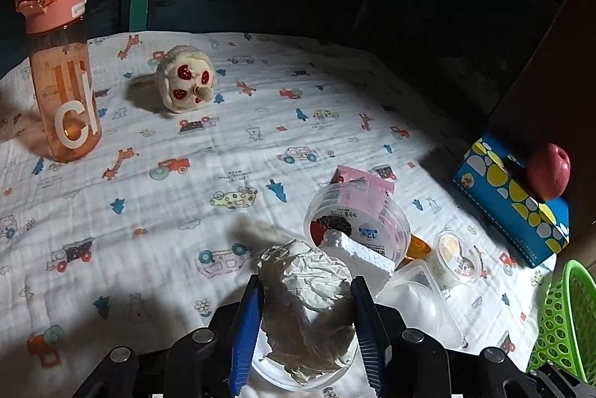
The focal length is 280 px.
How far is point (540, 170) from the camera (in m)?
0.301
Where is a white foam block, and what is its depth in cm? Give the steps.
Position in the image: (365, 261)
Opposite edges: (329, 229), (386, 282)
Apparent size = √((386 - 329)² + (282 - 229)²) = 78 px
True size ≈ 6.0 cm
Depth = focal length × true size / apparent size = 280 × 6.0 / 78 = 21.5 cm
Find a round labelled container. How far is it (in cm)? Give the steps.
Position in the image: (355, 208)
Opposite edges: (309, 206), (410, 230)
Apparent size = √((410 - 309)² + (230 - 206)²) = 104 px
True size ≈ 8.5 cm
Depth = focal length × true size / apparent size = 280 × 8.5 / 104 = 22.9 cm
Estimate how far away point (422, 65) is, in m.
0.647
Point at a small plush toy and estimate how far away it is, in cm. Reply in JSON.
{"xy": [186, 73], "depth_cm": 29.2}
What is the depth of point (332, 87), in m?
0.504
